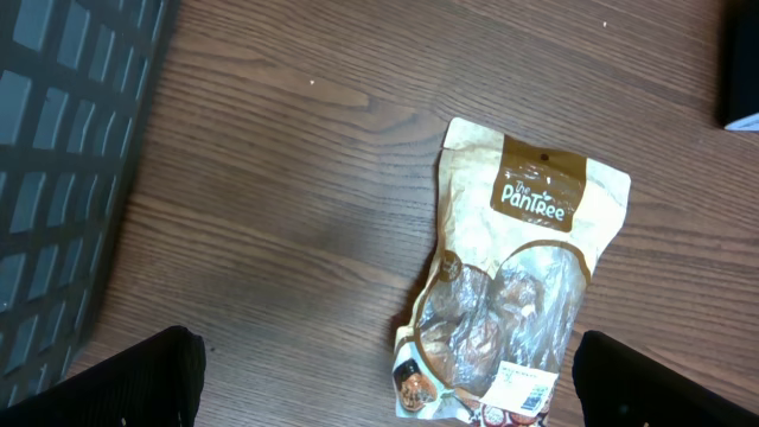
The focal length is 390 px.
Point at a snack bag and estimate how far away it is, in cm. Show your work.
Pixel: (534, 201)
Edge pixels: (431, 268), (580, 305)
Apparent span = sqrt((580 - 431)^2 + (305 - 268)^2) = 154 px
Actual span ≈ 11.7 cm
Depth = focal length * actual span / apparent span = 390 * 11.7 / 154 = 29.6 cm
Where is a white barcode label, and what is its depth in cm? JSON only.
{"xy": [517, 393], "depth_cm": 28.0}
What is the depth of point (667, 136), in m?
0.319
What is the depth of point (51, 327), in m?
0.209
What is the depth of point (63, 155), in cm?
17.7
